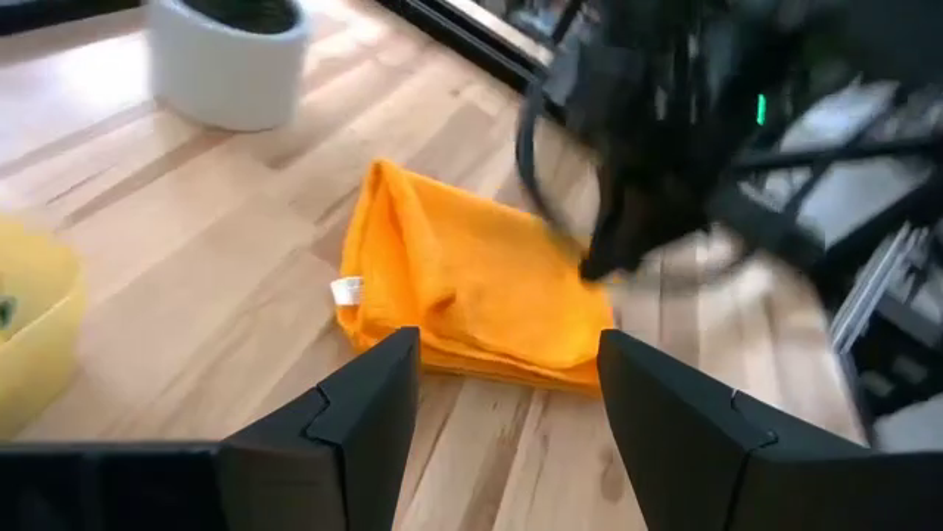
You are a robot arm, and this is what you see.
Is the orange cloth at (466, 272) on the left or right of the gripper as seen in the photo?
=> left
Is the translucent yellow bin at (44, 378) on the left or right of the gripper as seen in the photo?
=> left
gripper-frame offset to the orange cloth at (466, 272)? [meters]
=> 0.017 m left, 0.060 m down, 0.216 m forward
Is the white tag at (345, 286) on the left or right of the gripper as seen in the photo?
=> left
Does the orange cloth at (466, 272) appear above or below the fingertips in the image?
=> above
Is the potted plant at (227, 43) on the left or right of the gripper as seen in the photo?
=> left
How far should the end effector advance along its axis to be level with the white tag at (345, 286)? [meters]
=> 0.170 m
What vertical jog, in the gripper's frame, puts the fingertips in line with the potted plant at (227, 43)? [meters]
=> 0.087 m up
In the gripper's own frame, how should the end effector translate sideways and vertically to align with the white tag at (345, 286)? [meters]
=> 0.089 m left, 0.052 m down
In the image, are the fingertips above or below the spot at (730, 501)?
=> above
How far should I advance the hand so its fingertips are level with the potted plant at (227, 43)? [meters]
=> 0.223 m
